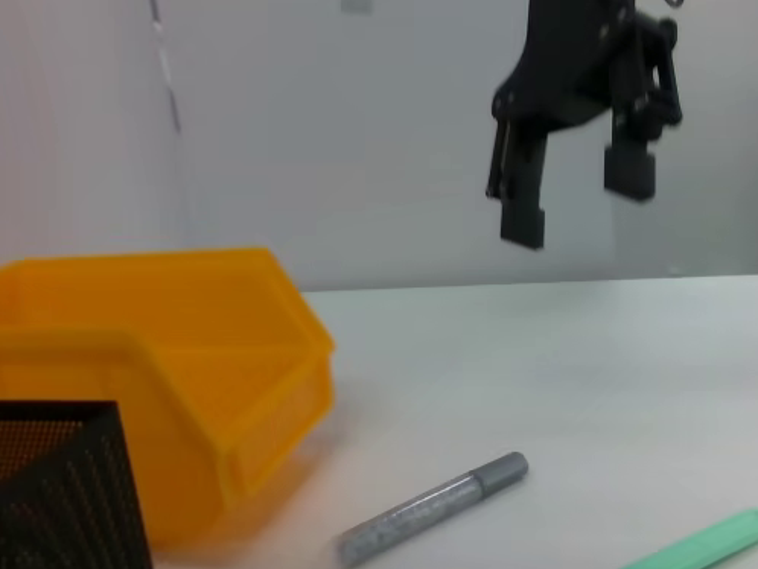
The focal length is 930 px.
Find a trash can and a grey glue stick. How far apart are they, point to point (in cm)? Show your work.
Trash can: pixel (107, 343), depth ≈ 41.8 cm
Grey glue stick: pixel (434, 511), depth ≈ 43.8 cm
Offset in the image plane ≈ 17.0 cm
Depth offset = 43.8 - 41.8 = 2.0 cm
Straight-line distance = sqrt(offset in the image plane^2 + depth offset^2) = sqrt(17.0^2 + 2.0^2) = 17.1 cm
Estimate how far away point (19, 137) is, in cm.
68.0
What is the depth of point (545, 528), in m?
0.42
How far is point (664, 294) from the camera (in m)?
0.72
